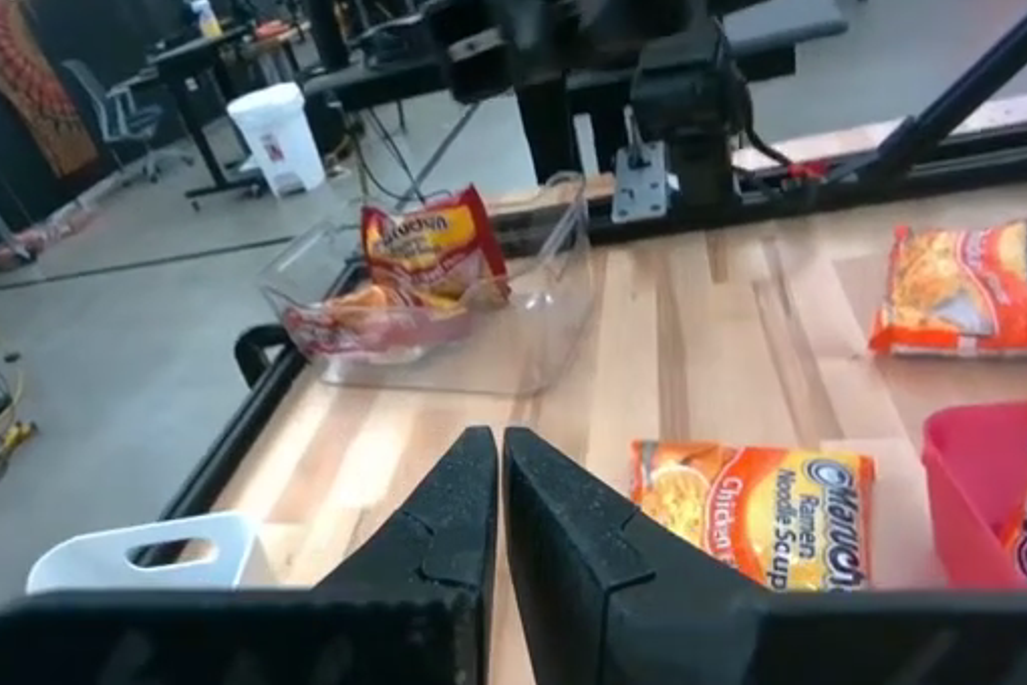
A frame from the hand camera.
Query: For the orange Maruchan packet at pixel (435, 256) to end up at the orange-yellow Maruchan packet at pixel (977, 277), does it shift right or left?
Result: right
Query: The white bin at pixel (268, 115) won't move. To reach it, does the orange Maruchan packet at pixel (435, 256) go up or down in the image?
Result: up
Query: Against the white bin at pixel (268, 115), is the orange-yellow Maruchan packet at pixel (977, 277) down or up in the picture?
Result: down
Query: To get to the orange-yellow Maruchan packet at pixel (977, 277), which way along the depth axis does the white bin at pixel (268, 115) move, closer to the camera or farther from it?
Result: closer
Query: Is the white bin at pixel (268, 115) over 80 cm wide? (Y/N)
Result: N
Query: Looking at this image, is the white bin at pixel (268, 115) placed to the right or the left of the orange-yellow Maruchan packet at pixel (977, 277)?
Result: left
